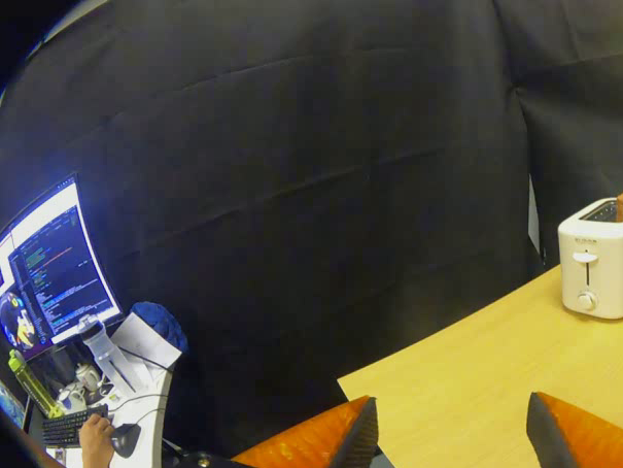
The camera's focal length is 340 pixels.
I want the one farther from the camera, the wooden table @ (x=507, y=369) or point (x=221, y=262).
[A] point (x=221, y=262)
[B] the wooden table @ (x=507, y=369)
[A]
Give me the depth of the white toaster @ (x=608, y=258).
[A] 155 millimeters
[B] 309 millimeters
[B]
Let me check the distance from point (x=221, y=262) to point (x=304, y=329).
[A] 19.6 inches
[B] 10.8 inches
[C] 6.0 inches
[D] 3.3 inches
[B]
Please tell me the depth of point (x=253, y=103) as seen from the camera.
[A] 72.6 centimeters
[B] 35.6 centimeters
[A]
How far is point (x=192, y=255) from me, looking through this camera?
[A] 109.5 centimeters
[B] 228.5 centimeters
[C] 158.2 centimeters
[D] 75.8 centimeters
[D]
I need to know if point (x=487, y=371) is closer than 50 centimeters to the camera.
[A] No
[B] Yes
[B]
